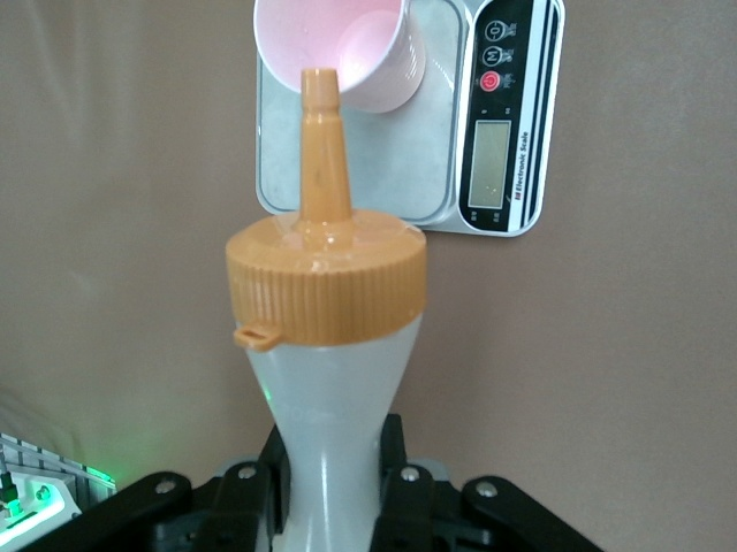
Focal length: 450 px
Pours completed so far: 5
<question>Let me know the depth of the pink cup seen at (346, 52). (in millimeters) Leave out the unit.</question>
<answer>278</answer>
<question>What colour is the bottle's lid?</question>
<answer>Orange</answer>
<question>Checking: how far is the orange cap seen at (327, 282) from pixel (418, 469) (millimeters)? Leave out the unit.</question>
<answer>60</answer>
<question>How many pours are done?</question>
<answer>5 pours have been completed.</answer>
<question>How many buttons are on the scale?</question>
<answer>Three</answer>
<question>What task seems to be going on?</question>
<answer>Dispensing</answer>
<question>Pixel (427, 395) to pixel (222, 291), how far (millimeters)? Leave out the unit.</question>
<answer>203</answer>
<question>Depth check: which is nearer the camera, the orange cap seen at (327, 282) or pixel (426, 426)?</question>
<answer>orange cap seen at (327, 282)</answer>
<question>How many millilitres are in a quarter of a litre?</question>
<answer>A quarter of a litre is 250 millilitres.</answer>
